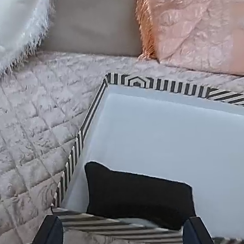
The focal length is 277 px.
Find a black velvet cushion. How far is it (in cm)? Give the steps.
Location: (139, 197)
Endpoints: (88, 187), (194, 212)
Span in pixels = sqrt((194 - 88)**2 + (212 - 187)**2) = 109 px
Actual span ~ 10.2 cm
Depth = focal length * actual span / span in pixels = 277 * 10.2 / 109 = 25.9 cm
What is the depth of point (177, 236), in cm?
22.8
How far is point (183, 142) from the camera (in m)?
0.339
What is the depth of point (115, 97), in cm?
39.6
